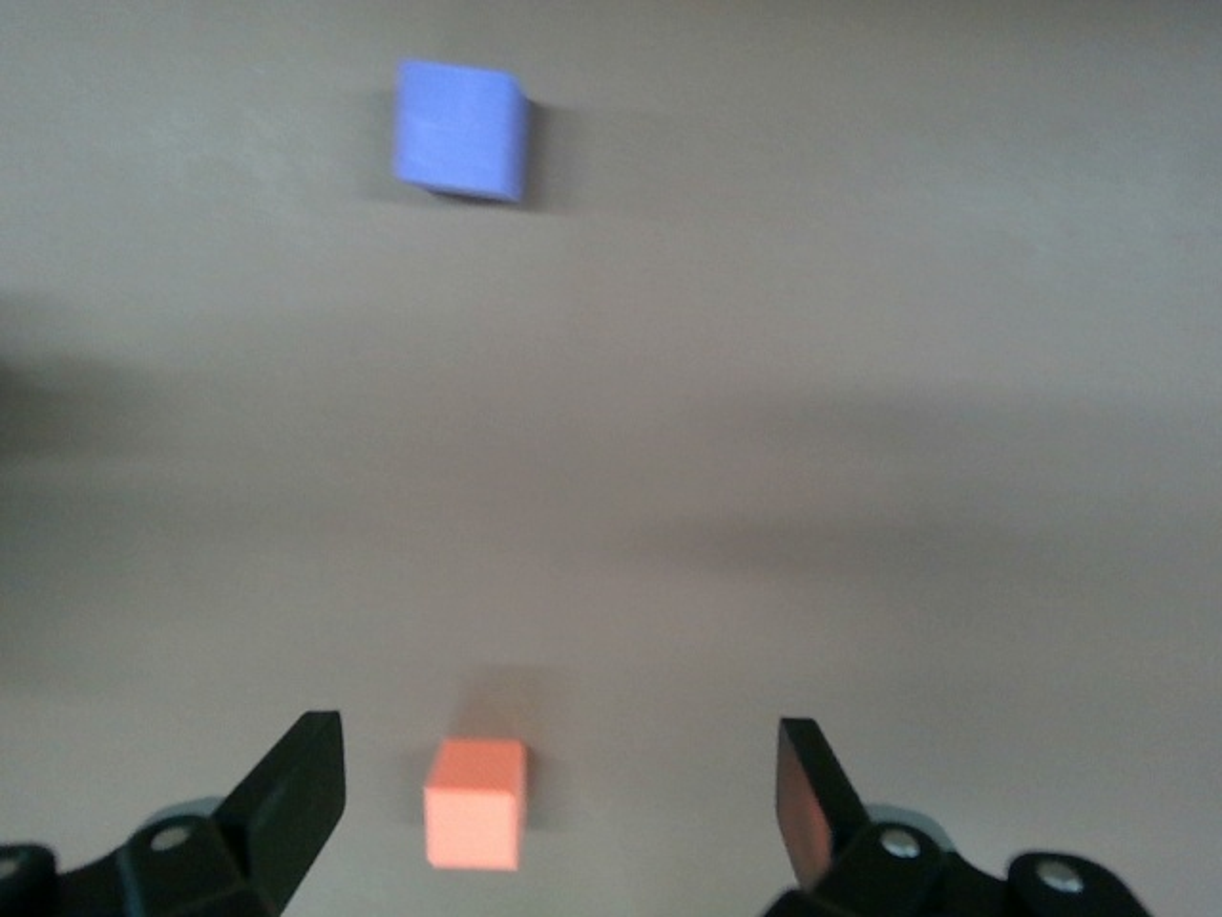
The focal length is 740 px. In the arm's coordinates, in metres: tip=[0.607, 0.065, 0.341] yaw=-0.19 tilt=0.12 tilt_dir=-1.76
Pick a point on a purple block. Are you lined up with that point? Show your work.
Purple block: at (459, 130)
Going straight down, the gripper lands at: (593, 429)
Gap right in the image ≈ -0.067 m
Gap up in the image ≈ 0.177 m
Image right, in the arm's axes = (cos(yaw), sin(yaw)) = (cos(-0.19), sin(-0.19)) = (0.982, -0.189)
Image up, in the arm's axes = (-sin(yaw), cos(yaw)) = (0.189, 0.982)
Move = gap right × image right + gap up × image up = -0.067 × (0.982, -0.189) + 0.177 × (0.189, 0.982) = (-0.032, 0.186) m
Goal = tip + move = (0.607, 0.065) + (-0.032, 0.186) = (0.575, 0.251) m
Distance to move = √((-0.032)² + 0.186²) = 0.189 m
Lined up (within 0.02 m)? 0.189 ≥ 0.02, so no
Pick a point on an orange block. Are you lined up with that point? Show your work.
Orange block: at (474, 803)
Going straight down, the gripper lands at: (593, 429)
Gap right in the image ≈ -0.087 m
Gap up in the image ≈ -0.253 m
Image right, in the arm's axes = (cos(yaw), sin(yaw)) = (cos(-0.19), sin(-0.19)) = (0.982, -0.189)
Image up, in the arm's axes = (-sin(yaw), cos(yaw)) = (0.189, 0.982)
Move = gap right × image right + gap up × image up = -0.087 × (0.982, -0.189) + (-0.253) × (0.189, 0.982) = (-0.133, -0.232) m
Goal = tip + move = (0.607, 0.065) + (-0.133, -0.232) = (0.474, -0.167) m
Distance to move = √((-0.133)² + (-0.232)²) = 0.267 m
Lined up (within 0.02 m)? 0.267 ≥ 0.02, so no
